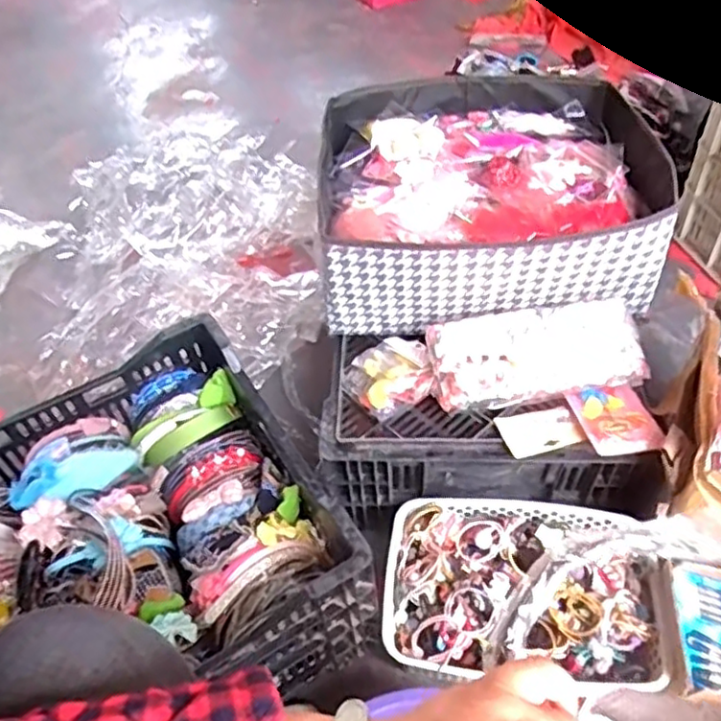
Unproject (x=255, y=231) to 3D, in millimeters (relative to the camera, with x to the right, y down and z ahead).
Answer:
(-186, -228, 1156)

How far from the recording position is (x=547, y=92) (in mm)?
933

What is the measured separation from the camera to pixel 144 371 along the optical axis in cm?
82.7

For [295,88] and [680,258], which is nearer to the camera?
[680,258]

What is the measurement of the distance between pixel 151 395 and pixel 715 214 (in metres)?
0.98

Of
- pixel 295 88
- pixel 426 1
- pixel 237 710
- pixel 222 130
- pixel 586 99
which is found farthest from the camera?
pixel 426 1

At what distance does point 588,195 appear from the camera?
783 mm

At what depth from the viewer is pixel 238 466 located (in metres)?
0.77

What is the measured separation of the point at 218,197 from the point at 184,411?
475 mm

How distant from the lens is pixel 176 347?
84.2 centimetres

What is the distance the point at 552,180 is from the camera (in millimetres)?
776

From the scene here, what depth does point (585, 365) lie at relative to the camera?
2.397 ft

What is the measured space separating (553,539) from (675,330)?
51.2cm

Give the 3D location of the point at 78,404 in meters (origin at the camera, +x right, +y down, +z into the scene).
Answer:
(-0.349, 0.054, 0.807)

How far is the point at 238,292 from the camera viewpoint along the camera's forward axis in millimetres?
1114

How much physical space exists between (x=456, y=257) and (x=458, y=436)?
0.21 m

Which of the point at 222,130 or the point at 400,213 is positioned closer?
the point at 400,213

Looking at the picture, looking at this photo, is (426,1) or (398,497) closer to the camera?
(398,497)

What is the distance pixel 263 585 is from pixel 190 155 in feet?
3.38

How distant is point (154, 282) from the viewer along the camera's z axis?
1082 millimetres

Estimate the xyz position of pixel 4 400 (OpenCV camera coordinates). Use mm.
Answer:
(-600, 67, 1100)

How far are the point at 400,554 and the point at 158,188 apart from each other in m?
0.89

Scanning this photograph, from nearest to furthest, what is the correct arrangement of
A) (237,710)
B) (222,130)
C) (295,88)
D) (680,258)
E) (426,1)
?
1. (237,710)
2. (680,258)
3. (222,130)
4. (295,88)
5. (426,1)
